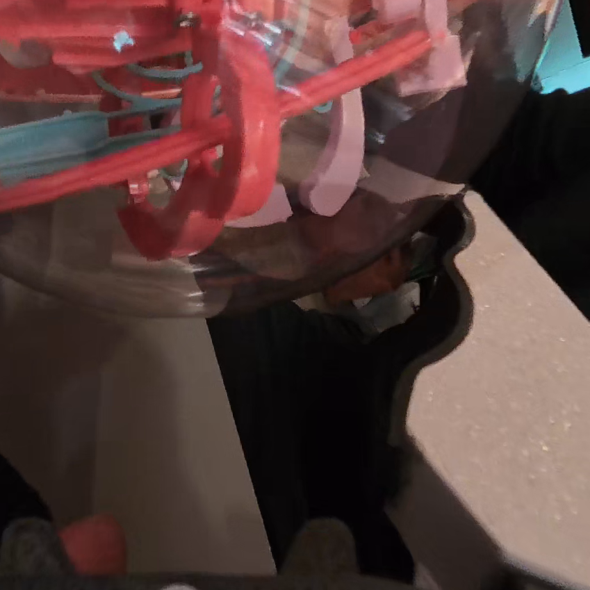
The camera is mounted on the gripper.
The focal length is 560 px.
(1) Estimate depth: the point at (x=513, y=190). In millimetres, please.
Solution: 455 millimetres
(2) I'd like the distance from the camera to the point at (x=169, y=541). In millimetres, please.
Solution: 222 millimetres
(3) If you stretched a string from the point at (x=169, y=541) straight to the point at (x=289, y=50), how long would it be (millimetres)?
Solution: 202 millimetres
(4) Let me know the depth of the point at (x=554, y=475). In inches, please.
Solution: 3.0 inches
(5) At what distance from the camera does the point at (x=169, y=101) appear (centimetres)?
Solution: 7.2 centimetres
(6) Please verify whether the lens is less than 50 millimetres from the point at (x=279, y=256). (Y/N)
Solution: N
